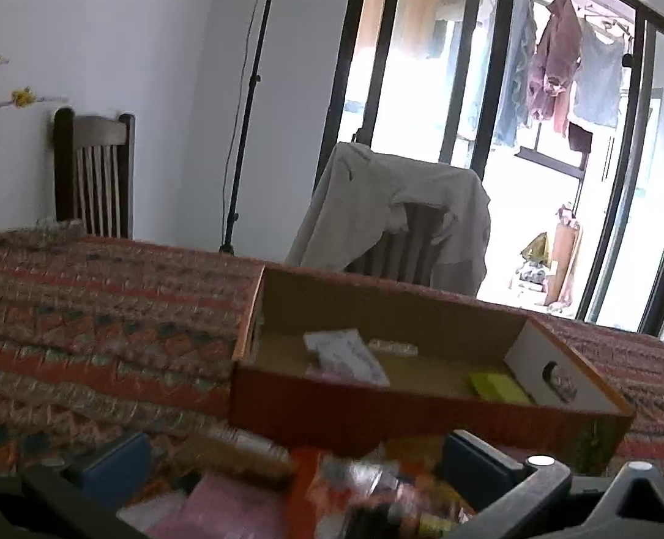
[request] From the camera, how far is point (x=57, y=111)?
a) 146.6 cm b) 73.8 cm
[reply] b)
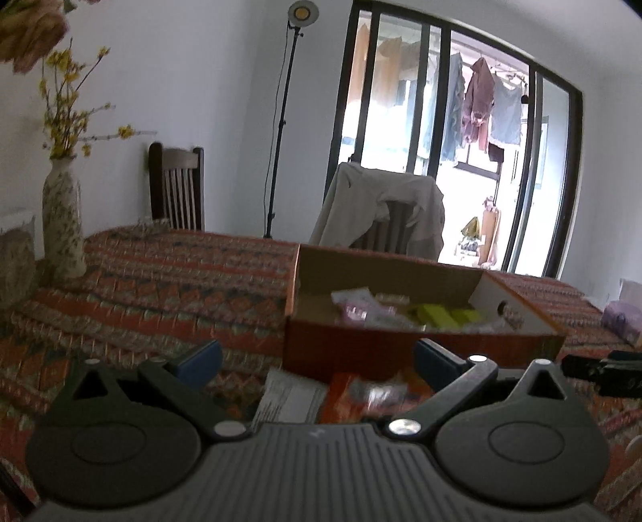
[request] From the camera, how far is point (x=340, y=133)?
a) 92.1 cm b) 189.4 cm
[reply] b)
